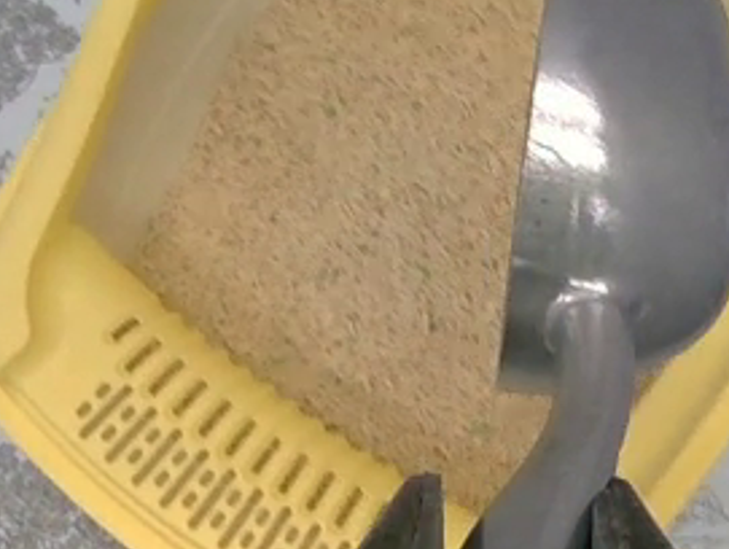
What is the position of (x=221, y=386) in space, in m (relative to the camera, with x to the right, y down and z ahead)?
(-0.052, 0.043, 0.409)

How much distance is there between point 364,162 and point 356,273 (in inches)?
1.84

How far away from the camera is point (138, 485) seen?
1.307ft

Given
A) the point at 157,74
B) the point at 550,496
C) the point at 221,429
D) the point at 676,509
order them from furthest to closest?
the point at 157,74
the point at 221,429
the point at 676,509
the point at 550,496

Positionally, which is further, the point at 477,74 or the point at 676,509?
the point at 477,74

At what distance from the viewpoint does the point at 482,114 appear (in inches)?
18.12

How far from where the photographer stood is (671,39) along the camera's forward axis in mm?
175

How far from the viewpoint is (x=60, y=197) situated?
40.6 centimetres

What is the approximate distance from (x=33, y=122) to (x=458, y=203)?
0.697 feet

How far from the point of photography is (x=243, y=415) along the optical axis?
40.4 cm

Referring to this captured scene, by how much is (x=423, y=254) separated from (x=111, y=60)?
143mm

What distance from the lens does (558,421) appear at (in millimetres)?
146

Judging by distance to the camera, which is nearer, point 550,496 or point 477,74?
point 550,496

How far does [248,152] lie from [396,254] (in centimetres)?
8.6

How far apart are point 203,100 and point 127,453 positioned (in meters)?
0.17

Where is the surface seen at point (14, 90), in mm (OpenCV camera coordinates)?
(-161, -85, 535)

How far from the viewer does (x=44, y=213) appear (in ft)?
1.33

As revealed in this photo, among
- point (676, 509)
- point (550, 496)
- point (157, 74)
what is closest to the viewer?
point (550, 496)

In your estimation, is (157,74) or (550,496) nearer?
(550,496)

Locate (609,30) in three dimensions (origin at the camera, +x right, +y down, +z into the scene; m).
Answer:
(0.040, -0.040, 0.172)

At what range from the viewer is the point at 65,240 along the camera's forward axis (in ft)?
1.37

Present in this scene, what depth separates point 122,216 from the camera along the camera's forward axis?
0.47 metres

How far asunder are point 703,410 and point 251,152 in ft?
0.76
